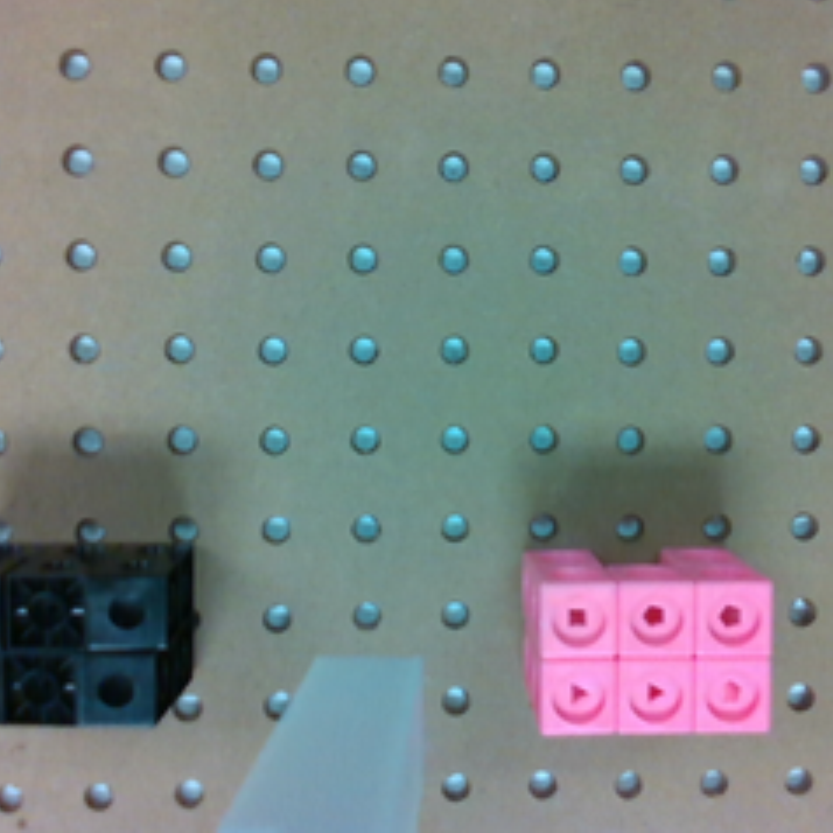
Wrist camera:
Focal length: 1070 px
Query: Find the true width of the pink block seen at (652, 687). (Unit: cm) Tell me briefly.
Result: Maybe 1.9 cm.
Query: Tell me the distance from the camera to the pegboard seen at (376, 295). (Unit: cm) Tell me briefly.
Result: The pegboard seen at (376, 295) sits about 29.9 cm away.
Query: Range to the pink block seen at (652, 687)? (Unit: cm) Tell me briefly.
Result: Depth: 27.4 cm.
